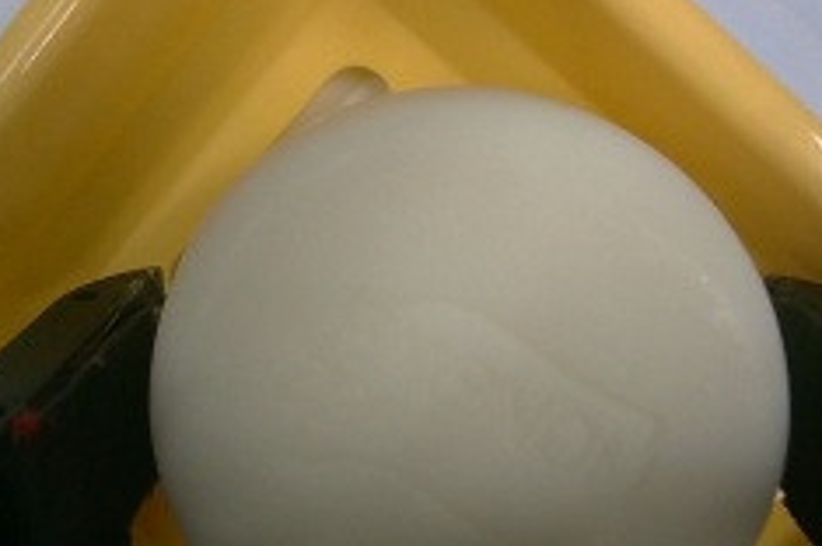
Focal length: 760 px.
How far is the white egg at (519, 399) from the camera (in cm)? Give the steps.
True size ≈ 6.2 cm
Edge pixels: (155, 399), (785, 399)
Size in pixels = 785 - 155 = 630 px
Depth = focal length * true size / size in pixels = 760 * 6.2 / 630 = 7.5 cm
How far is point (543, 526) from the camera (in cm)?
7.0
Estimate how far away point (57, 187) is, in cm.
9.7
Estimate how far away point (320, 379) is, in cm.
7.1
